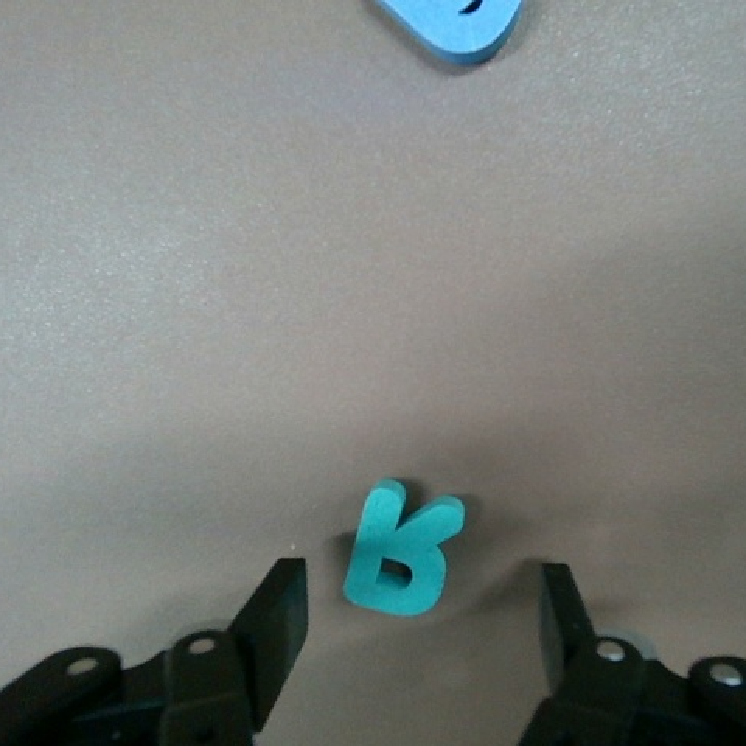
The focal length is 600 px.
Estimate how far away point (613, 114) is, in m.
0.14
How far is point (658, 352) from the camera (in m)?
0.15
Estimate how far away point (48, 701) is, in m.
0.10
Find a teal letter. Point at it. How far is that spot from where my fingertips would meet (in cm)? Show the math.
Where the fingertips would meet: pixel (422, 607), depth ≈ 16.4 cm
Teal letter: pixel (404, 549), depth ≈ 15.3 cm
Forward = object depth - fingertip depth = 15.3 - 16.4 = -1.1 cm
Right of the fingertips ≈ -0.4 cm
Down from the fingertips ≈ -1.9 cm
Total distance = √(forward² + right² + down²) = √((-1.1)² + (-0.4)² + (-1.9)²) = 2.2 cm
